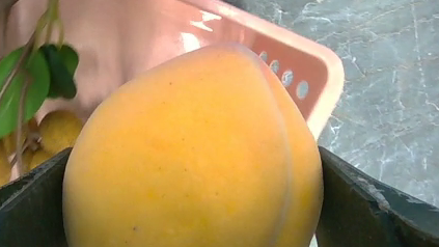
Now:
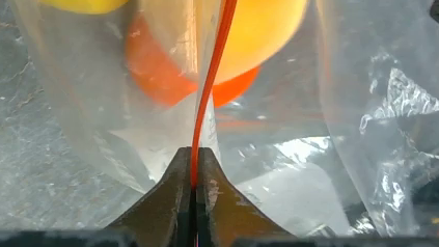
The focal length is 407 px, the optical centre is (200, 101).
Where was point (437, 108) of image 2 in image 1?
out of view
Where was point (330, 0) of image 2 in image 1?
out of view
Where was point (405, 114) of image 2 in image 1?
out of view
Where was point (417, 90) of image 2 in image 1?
out of view
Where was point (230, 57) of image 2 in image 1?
out of view
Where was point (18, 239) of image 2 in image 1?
on the gripper
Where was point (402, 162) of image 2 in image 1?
out of view
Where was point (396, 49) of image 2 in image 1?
out of view
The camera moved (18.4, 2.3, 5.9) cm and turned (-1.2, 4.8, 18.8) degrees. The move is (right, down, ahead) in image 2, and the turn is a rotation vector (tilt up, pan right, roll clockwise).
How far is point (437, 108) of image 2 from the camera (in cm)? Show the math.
Same point in image 1: out of view, so can't triangulate
Depth ~ 44.5 cm
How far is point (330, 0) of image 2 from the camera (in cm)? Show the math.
Same point in image 1: out of view, so can't triangulate
Depth ~ 33.8 cm
